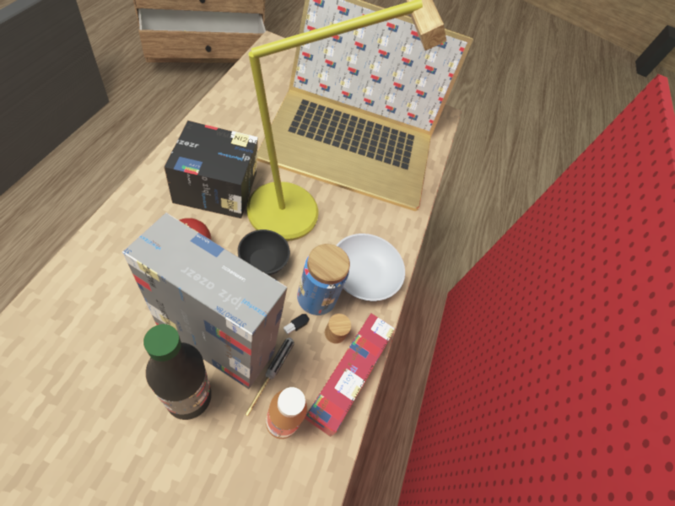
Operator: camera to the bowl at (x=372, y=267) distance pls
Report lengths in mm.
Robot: Measured from the camera, the bowl at (x=372, y=267) is 728 mm away.
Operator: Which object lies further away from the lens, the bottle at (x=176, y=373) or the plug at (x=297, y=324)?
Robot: Between the bottle at (x=176, y=373) and the plug at (x=297, y=324), the object deeper in the scene is the plug.
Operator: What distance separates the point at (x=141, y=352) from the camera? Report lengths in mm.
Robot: The point at (x=141, y=352) appears at a camera distance of 583 mm.
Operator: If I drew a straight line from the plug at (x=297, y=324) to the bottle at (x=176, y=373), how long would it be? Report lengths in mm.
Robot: The bottle at (x=176, y=373) lies at a distance from the plug at (x=297, y=324) of about 245 mm.
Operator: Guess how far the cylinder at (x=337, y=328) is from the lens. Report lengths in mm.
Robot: The estimated depth of the cylinder at (x=337, y=328) from the camera is 620 mm.
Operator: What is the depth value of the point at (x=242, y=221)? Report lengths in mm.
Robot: Seen from the camera, the point at (x=242, y=221) lies at a depth of 730 mm.
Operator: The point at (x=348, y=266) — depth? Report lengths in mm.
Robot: The camera depth at the point at (x=348, y=266) is 579 mm.
